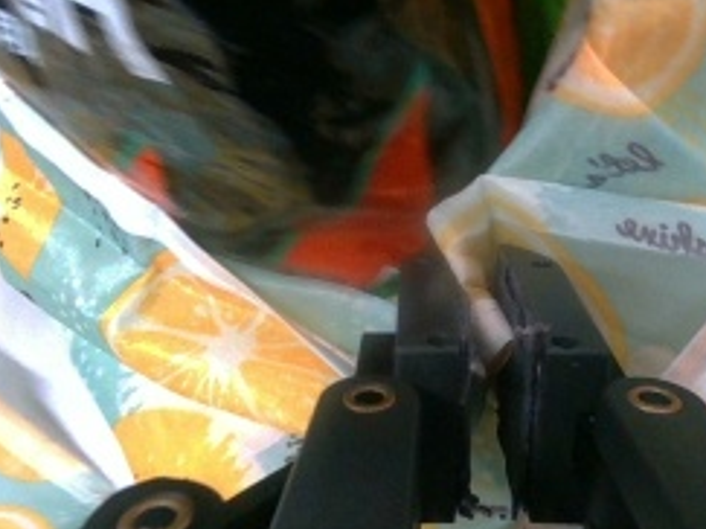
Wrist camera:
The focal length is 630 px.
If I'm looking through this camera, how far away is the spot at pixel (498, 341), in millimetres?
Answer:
85 mm
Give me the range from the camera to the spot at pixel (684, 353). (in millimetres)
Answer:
98 mm
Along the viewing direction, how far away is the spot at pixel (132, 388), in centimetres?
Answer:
16.3 cm
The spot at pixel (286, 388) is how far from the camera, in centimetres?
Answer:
13.3 cm
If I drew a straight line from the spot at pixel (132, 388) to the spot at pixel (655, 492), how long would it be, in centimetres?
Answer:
13.6 cm
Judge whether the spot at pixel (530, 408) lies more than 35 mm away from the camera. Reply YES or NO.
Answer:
YES
